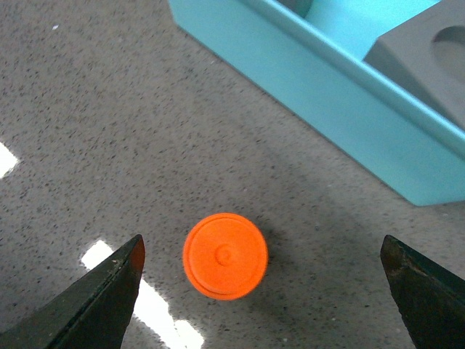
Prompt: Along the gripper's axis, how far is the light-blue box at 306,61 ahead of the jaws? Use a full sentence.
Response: The approach depth from the fingertips to the light-blue box at 306,61 is about 5.3 in.

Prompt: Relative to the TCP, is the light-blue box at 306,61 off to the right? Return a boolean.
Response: true

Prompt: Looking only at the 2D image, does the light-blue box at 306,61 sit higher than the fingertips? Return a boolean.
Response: True.

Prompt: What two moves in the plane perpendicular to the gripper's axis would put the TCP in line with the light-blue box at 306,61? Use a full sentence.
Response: The sideways and vertical offset from the gripper's axis to the light-blue box at 306,61 is 1.7 in to the right and 1.6 in up.

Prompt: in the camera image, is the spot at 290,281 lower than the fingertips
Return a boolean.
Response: True.

